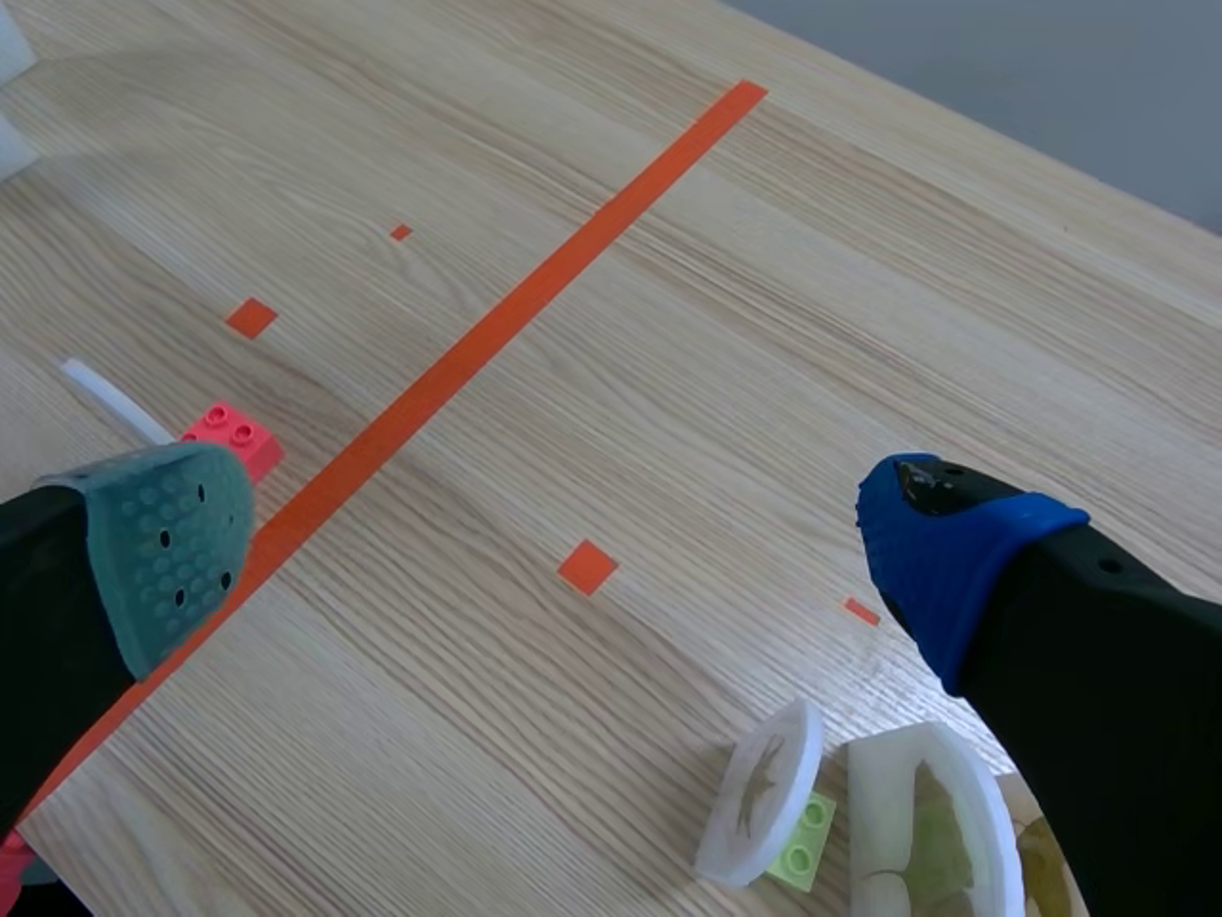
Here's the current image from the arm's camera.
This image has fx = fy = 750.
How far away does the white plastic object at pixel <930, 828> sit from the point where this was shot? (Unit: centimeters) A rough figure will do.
roughly 23 cm
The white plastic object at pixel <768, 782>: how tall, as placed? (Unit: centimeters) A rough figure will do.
roughly 9 cm
